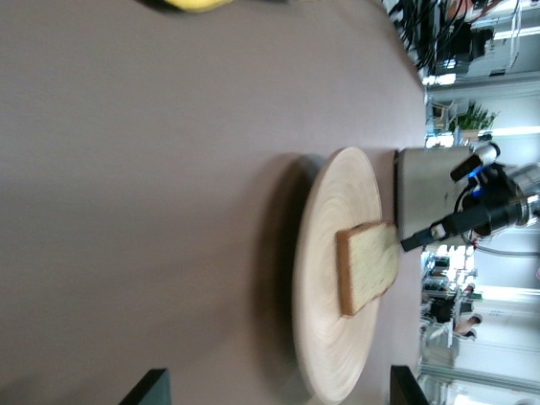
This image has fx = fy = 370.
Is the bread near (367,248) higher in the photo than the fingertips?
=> Yep.
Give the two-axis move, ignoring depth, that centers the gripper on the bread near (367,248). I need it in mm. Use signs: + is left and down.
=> (-98, -9)
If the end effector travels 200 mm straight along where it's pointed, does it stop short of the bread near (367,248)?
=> Yep.
